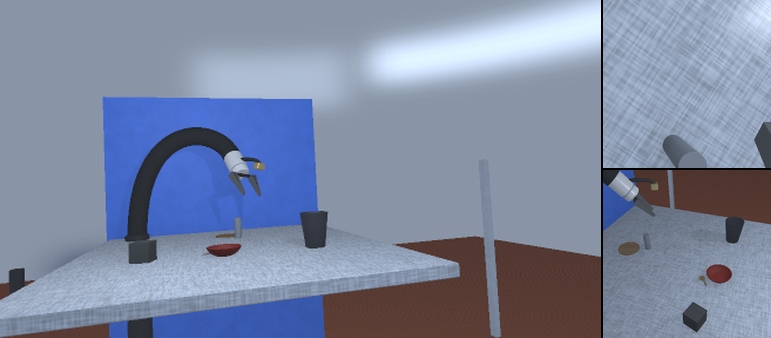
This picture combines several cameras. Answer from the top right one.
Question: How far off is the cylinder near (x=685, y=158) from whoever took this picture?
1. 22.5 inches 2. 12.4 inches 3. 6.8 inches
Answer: 3

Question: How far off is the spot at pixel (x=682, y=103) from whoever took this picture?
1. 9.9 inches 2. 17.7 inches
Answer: 1

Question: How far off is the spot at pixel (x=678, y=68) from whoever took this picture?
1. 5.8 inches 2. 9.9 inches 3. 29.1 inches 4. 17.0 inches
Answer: 2

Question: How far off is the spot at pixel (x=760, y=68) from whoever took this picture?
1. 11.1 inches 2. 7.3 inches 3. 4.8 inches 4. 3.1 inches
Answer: 1

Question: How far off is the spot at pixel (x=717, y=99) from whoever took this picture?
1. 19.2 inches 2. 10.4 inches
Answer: 2

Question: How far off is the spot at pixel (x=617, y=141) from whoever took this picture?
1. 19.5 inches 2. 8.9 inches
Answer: 2

